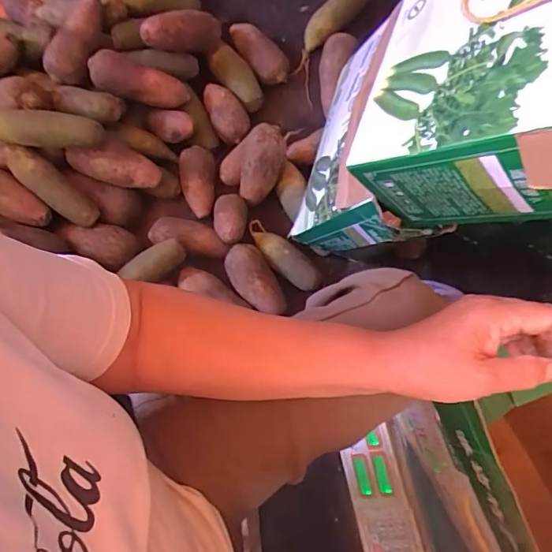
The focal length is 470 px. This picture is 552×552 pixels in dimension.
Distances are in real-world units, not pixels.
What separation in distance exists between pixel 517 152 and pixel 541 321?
0.170 metres

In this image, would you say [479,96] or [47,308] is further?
[479,96]

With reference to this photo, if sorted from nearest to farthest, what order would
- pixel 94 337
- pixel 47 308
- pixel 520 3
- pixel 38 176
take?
pixel 47 308 < pixel 94 337 < pixel 520 3 < pixel 38 176

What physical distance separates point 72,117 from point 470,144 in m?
0.568

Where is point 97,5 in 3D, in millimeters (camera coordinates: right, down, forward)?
(-286, -432, 749)

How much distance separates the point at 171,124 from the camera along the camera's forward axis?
799 mm

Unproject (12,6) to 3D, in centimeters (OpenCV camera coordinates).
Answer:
(-47.3, -48.3, 83.9)

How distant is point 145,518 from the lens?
299 millimetres

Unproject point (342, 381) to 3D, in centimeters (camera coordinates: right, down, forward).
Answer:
(4.6, 7.3, 32.5)

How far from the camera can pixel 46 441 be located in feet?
0.837

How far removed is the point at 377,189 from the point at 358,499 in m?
0.489

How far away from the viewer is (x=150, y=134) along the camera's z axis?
814 mm

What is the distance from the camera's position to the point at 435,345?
0.974ft

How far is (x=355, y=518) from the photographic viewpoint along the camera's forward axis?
28.84 inches

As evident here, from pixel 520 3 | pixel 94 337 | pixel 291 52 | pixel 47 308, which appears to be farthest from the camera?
pixel 291 52

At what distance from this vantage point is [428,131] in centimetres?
44.6

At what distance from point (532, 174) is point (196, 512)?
1.342 feet

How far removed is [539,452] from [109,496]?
0.614 meters

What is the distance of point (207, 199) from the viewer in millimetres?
819

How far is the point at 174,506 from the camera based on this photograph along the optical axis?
378mm

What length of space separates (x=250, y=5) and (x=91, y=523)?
970mm

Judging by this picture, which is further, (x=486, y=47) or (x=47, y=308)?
(x=486, y=47)
